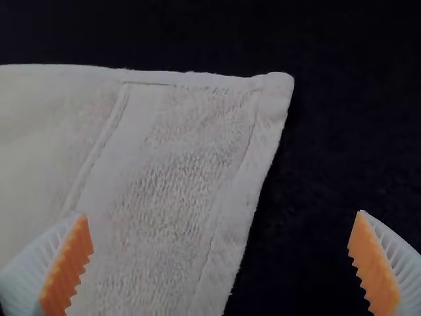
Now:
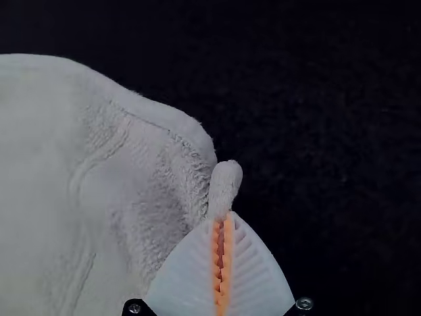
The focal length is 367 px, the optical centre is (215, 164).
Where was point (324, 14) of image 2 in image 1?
[269, 9]
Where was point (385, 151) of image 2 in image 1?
[323, 112]
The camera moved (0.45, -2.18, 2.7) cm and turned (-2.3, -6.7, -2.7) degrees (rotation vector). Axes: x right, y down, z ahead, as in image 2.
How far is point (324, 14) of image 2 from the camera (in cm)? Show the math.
Same point in image 1: (269, 9)
Lens distortion: too large to triangulate
Estimated depth ≈ 14.7 cm
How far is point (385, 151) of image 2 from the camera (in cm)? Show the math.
Same point in image 1: (323, 112)
Lens distortion: too large to triangulate
Estimated depth ≈ 12.1 cm
